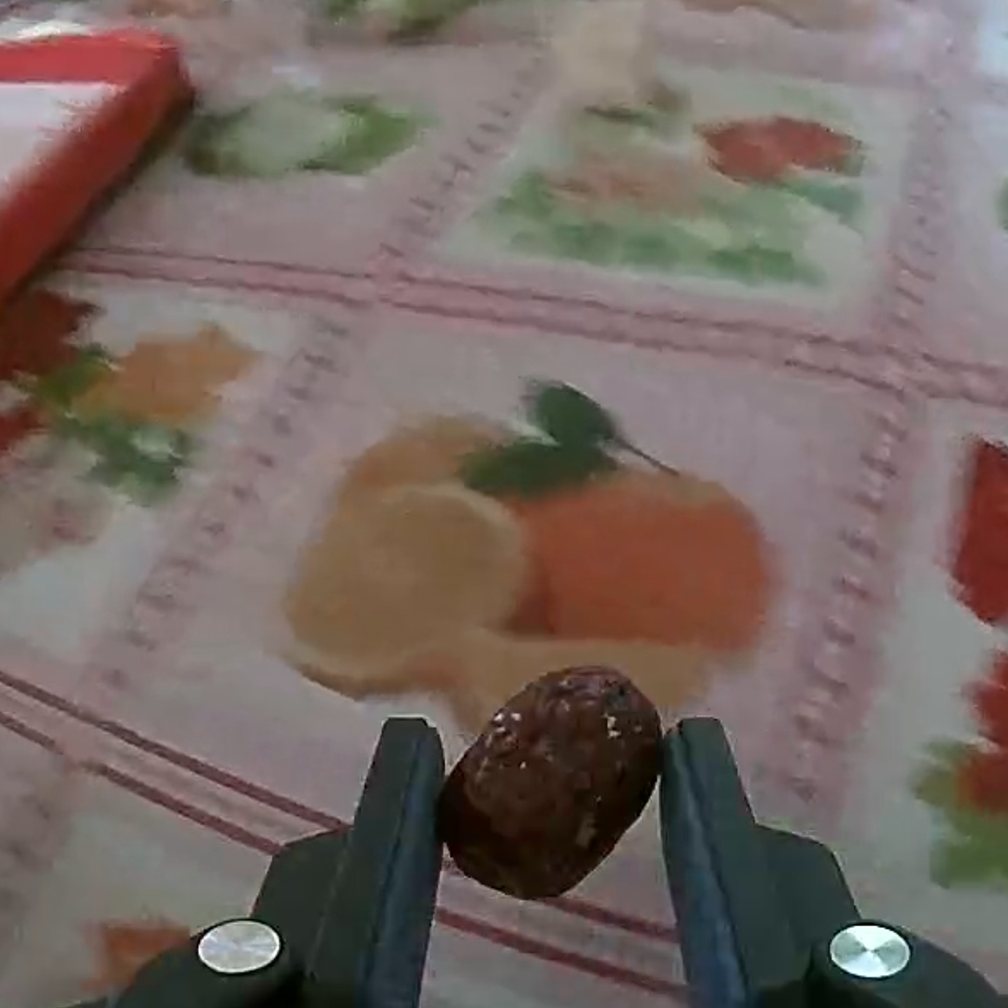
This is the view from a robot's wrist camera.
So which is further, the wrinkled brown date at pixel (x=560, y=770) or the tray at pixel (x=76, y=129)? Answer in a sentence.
That's the tray.
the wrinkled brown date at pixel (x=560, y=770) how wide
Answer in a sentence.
My estimate is 2.0 centimeters.
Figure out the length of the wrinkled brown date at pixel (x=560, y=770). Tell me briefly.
About 2.9 centimeters.
